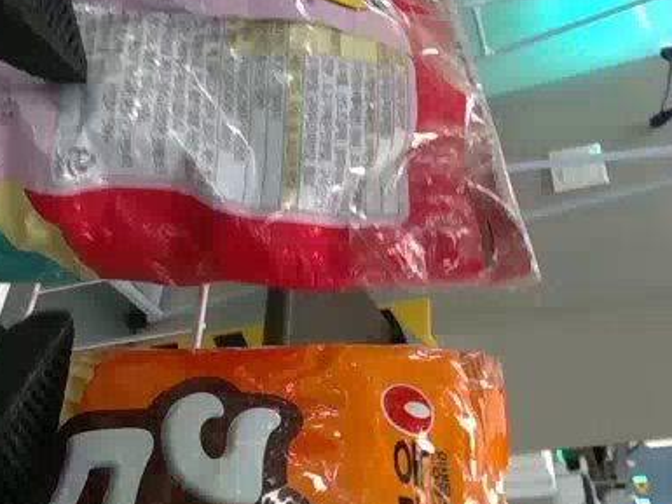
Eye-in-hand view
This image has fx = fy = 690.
[request] So how far away from us is the point at [624, 325] in this picture (m)?
[reply] 1.42 meters.
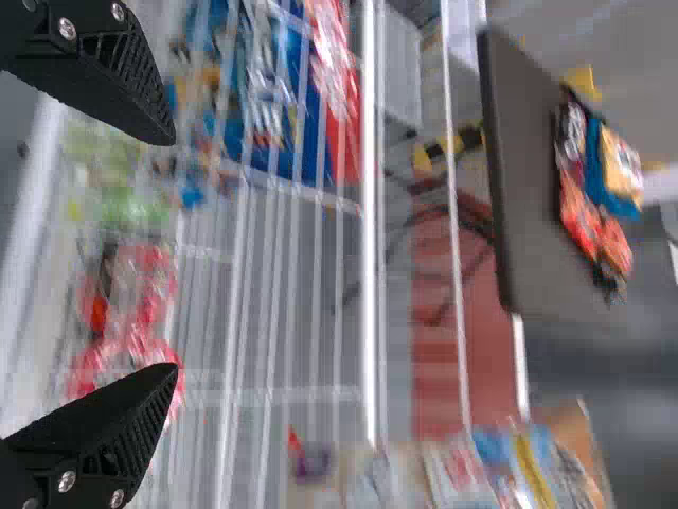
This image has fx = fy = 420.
[request] So how far away from us is the point at [368, 403] in this picture (m)?
[reply] 0.35 meters.
